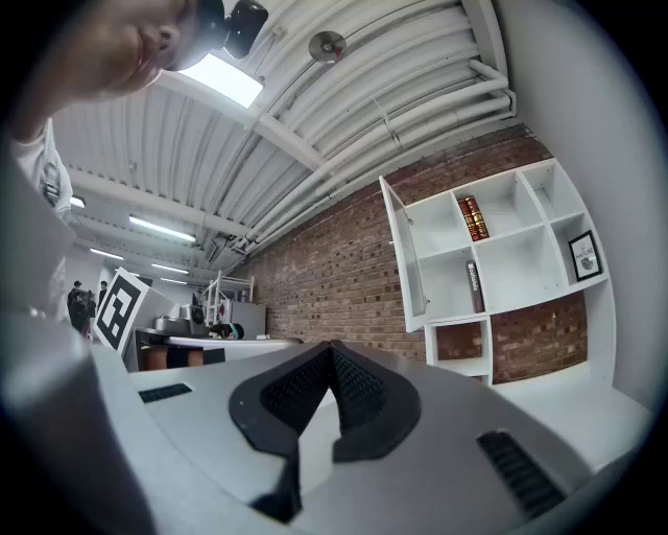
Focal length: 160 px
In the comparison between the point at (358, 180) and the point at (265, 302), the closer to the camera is the point at (358, 180).
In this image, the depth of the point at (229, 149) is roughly four feet.
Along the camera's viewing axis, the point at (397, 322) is three feet out.
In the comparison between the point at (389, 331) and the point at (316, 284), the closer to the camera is the point at (389, 331).
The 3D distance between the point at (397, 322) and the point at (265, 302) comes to seven feet.
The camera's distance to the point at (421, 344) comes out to three feet.
